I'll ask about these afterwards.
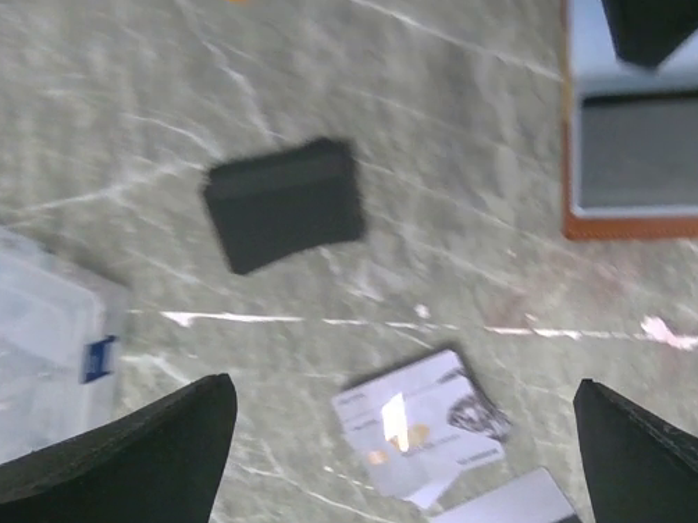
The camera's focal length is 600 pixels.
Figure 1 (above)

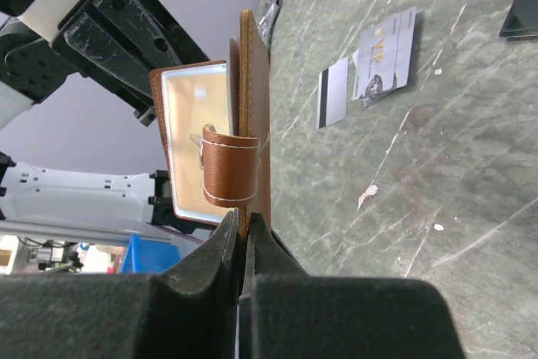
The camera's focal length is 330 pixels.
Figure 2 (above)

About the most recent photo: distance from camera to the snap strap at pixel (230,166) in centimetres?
10.8
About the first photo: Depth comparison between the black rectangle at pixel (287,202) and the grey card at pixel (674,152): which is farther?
black rectangle
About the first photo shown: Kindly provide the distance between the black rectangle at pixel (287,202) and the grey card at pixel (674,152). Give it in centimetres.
20.4
